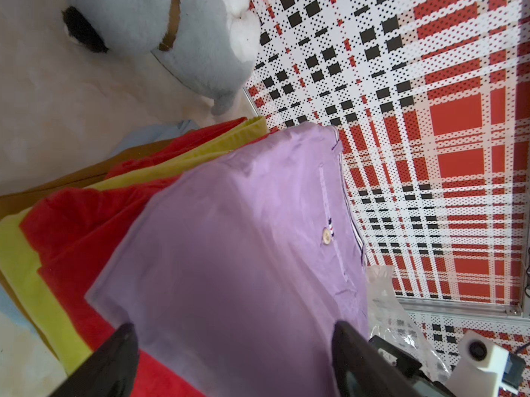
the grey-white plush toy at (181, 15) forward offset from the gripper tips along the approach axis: 28.9 centimeters.
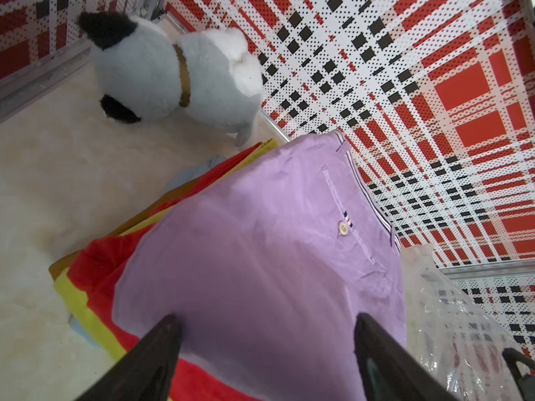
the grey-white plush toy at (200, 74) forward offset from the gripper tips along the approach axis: 30.3 centimeters.
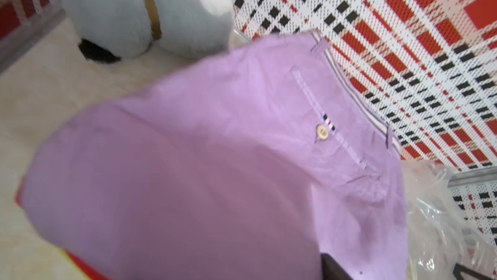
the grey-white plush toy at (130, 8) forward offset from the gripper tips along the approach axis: 26.3 centimeters.
